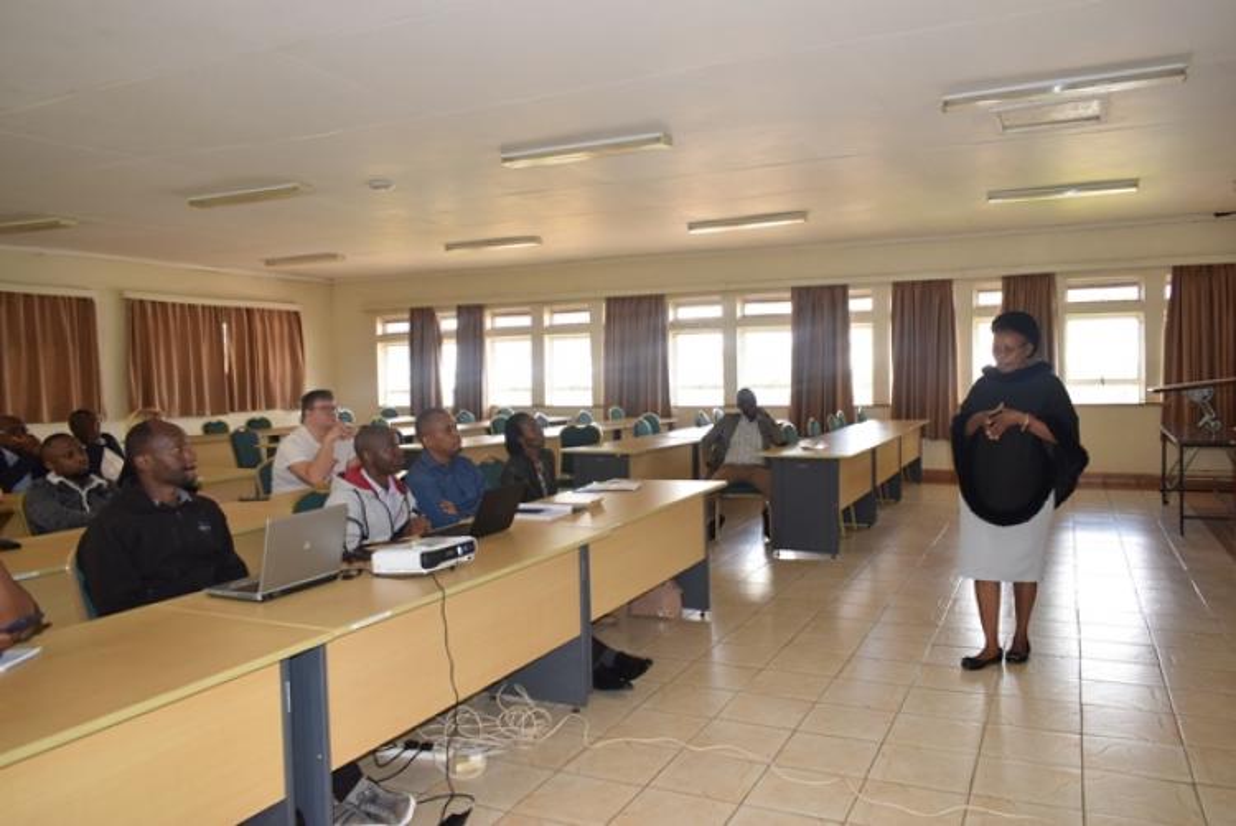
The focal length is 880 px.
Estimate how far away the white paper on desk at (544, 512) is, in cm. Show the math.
Opposite edges: (517, 511), (572, 513)
Real size ≈ 24.2 cm
Size in the image = √((572 − 517)² + (513 − 511)²) = 55 px
Depth = focal length × real size ÷ size in the image = 880 × 24.2 ÷ 55 = 387.2 cm
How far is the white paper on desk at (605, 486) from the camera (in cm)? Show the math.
Opposite edges: (577, 488), (640, 486)
Real size ≈ 33.7 cm
Size in the image = √((640 − 577)² + (488 − 486)²) = 63 px
Depth = focal length × real size ÷ size in the image = 880 × 33.7 ÷ 63 = 470.7 cm
